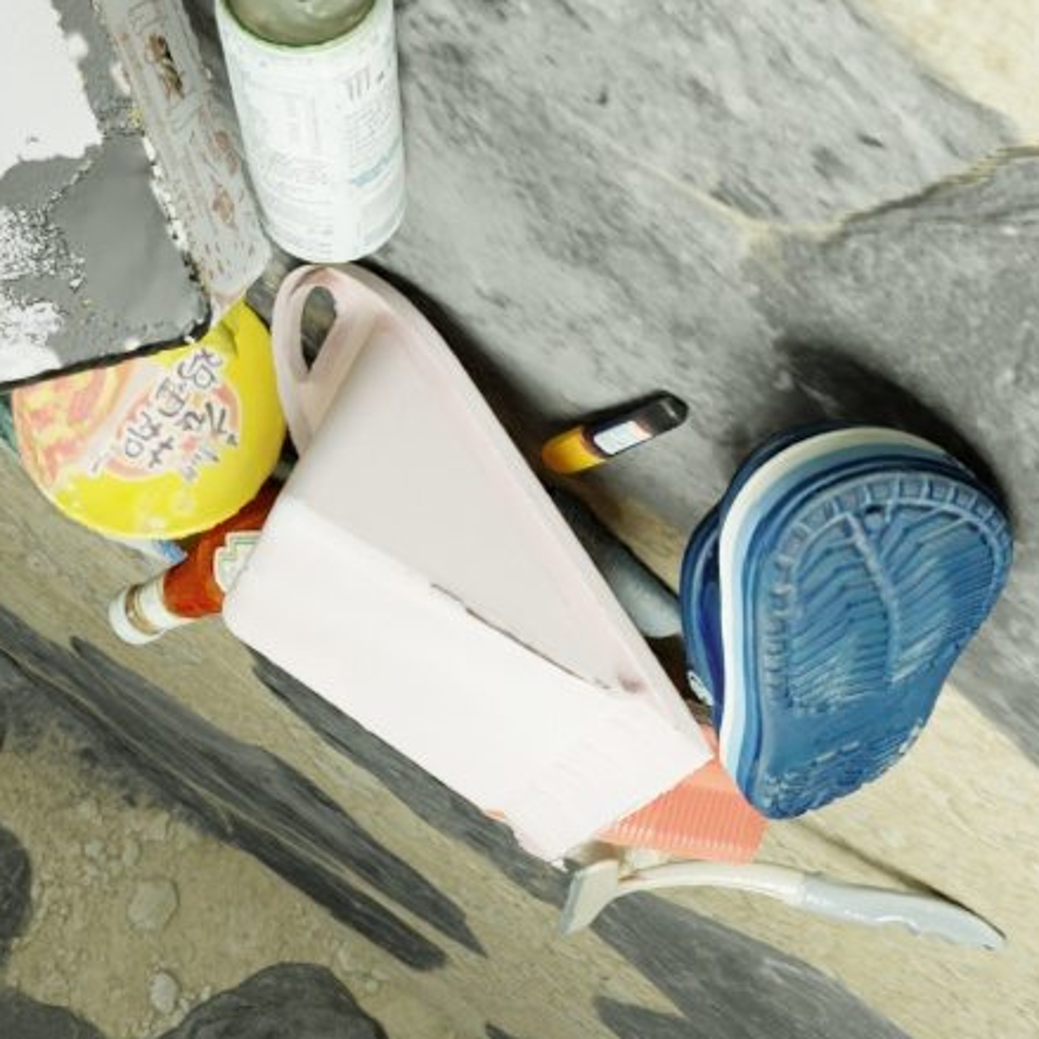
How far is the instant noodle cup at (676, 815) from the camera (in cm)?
112.8
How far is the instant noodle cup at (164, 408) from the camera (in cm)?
113.4
